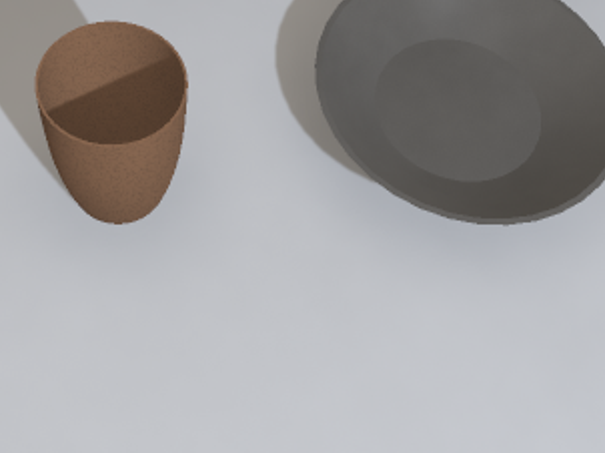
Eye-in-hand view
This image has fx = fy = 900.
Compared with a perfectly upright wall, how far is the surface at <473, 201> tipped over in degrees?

53 degrees

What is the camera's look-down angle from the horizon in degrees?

63 degrees

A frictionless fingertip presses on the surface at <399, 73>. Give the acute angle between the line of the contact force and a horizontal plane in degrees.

90 degrees

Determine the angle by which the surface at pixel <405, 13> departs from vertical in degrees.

53 degrees

